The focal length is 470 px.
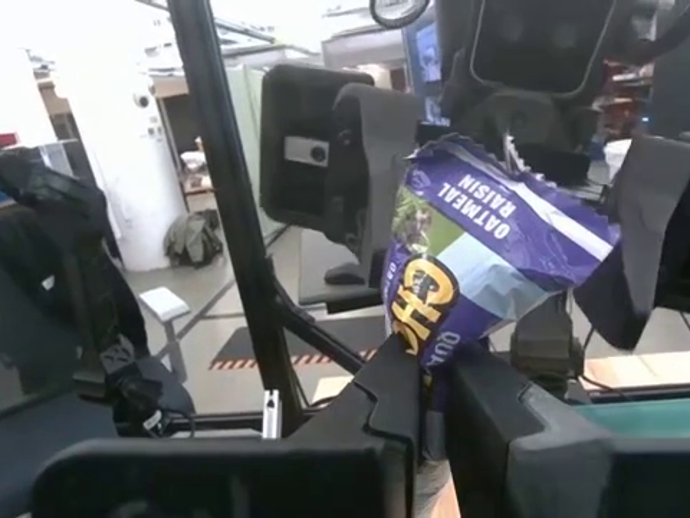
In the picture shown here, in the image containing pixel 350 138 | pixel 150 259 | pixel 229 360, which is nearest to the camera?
pixel 350 138

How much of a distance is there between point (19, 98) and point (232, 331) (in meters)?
2.454

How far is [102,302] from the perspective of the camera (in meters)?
0.651

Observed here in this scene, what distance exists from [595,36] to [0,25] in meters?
4.482

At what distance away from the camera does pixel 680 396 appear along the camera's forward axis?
0.612m

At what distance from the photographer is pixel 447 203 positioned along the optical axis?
3.26 inches

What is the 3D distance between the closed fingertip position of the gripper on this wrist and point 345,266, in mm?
979

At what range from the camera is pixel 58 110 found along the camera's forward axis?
3.770 meters

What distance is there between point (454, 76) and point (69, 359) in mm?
1747

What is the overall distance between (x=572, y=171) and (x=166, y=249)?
4.331 meters

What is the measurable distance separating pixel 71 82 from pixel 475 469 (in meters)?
4.294

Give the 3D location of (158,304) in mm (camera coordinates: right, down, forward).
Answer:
(-587, 144, 1522)

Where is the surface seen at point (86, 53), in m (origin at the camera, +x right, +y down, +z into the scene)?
(-1.914, -1.527, 3.601)

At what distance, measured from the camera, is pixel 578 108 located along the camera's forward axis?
15.7 centimetres

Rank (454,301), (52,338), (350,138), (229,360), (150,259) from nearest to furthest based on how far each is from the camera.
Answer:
(454,301) < (350,138) < (52,338) < (229,360) < (150,259)

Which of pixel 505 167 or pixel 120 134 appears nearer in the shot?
pixel 505 167

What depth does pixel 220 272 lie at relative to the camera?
13.917 feet

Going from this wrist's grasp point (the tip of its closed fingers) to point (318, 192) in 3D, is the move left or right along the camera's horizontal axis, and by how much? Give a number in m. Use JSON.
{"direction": "left", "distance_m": 0.028}

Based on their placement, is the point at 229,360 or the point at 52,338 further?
the point at 229,360

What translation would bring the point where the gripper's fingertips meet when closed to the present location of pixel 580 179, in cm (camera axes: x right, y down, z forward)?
(6.5, -4.8, 5.2)

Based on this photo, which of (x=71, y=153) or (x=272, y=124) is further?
(x=71, y=153)

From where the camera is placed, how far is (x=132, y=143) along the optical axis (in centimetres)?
383.3

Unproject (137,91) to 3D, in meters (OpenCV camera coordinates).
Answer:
(-1.620, -1.314, 3.770)

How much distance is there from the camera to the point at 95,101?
368.8 centimetres

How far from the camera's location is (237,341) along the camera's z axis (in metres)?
2.890

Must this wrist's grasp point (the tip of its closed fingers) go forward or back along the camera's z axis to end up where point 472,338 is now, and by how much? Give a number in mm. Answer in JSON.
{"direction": "back", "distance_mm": 25}

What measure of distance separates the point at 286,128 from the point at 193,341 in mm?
3023
